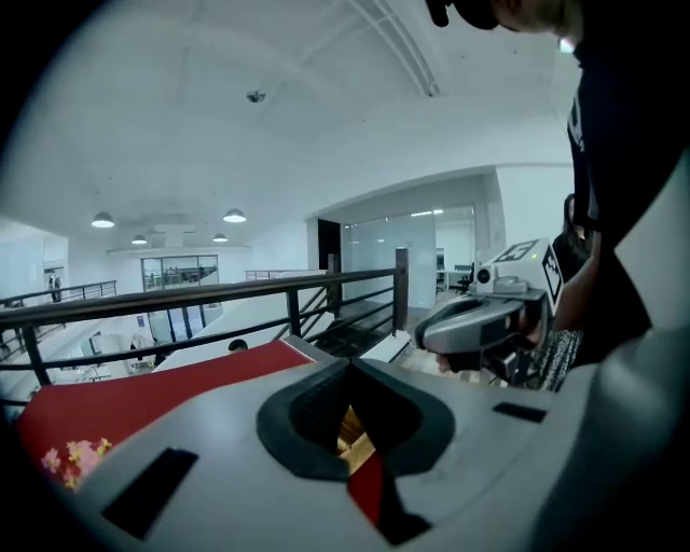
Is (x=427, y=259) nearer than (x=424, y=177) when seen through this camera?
No

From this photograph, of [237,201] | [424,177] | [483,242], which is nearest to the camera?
[424,177]

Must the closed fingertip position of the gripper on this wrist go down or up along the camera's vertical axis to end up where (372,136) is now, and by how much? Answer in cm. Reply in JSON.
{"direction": "up", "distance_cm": 235.5}

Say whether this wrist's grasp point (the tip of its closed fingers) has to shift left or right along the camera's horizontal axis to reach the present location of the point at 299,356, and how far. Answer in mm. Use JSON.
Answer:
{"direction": "left", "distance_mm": 200}

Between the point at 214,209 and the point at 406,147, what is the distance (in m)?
6.266

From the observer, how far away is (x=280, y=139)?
2.581m

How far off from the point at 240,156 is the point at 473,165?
14.509 ft

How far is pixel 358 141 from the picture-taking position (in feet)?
7.581

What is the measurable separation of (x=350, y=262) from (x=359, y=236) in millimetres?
889

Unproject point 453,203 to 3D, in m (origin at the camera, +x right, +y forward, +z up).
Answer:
(2.377, 3.096, 1.672)

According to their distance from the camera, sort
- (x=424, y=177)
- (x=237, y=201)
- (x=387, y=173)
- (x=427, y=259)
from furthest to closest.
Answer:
1. (x=237, y=201)
2. (x=427, y=259)
3. (x=387, y=173)
4. (x=424, y=177)

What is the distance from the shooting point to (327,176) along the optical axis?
2832mm

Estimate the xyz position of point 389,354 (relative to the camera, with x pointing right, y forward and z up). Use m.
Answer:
(0.484, 1.742, -0.892)

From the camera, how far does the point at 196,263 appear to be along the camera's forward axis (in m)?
5.300

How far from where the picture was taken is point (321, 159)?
2.854 m

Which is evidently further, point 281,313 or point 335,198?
point 335,198

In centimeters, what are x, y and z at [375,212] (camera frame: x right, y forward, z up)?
(73.1, 405.6, 169.0)

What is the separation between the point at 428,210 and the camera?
3.623 m

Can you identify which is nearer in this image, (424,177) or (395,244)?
(424,177)

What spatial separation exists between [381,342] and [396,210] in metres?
3.220

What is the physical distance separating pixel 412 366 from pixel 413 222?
3.560 m

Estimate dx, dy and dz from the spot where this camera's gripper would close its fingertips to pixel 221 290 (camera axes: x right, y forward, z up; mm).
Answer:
(-572, 507, -7)

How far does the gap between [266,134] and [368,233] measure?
3.651m

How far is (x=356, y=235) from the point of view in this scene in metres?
5.131

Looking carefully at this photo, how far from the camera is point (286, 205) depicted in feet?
12.197

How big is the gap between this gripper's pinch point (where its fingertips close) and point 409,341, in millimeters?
2229

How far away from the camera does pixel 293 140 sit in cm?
266.4
